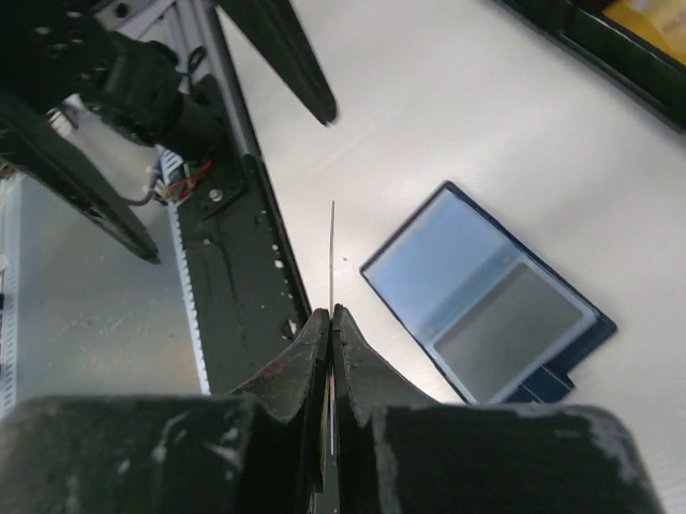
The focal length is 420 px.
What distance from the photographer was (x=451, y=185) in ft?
1.091

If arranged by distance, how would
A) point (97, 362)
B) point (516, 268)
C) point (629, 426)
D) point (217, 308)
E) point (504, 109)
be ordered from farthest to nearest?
point (97, 362) > point (217, 308) > point (504, 109) > point (516, 268) > point (629, 426)

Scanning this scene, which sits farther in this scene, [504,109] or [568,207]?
[504,109]

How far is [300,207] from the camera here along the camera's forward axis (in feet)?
1.343

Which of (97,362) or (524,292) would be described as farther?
(97,362)

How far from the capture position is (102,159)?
63.3 cm

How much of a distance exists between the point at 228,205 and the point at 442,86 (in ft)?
0.806

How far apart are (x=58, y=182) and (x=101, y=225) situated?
0.016 meters

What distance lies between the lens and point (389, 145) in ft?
1.230

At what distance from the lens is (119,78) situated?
36.8 cm

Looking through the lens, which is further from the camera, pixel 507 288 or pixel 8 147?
pixel 507 288

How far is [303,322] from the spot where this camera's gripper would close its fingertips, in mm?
228

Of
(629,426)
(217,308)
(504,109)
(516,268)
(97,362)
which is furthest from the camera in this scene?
(97,362)

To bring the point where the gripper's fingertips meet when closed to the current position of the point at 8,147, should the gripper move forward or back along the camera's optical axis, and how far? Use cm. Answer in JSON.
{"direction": "back", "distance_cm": 3.4}

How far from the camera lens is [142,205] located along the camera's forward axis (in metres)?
0.533

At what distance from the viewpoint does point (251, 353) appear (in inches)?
15.26

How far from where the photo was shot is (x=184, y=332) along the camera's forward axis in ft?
1.438

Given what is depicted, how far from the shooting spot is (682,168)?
0.259 metres

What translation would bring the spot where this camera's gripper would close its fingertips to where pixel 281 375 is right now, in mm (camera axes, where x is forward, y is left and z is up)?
(-61, 9, -4)

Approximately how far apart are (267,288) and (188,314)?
0.345 feet

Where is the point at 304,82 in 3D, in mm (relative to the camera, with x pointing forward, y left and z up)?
(142, 13, 60)

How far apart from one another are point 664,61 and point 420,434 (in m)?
0.302

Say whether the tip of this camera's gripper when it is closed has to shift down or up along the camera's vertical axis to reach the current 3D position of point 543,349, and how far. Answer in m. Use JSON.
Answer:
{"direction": "down", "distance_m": 0.035}

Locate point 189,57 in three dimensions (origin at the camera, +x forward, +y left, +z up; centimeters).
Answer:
(57.7, 21.3, 28.2)

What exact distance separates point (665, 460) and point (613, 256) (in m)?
0.119

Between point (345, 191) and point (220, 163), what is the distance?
170mm

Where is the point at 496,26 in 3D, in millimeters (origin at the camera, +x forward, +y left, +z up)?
(350, -130, 198)
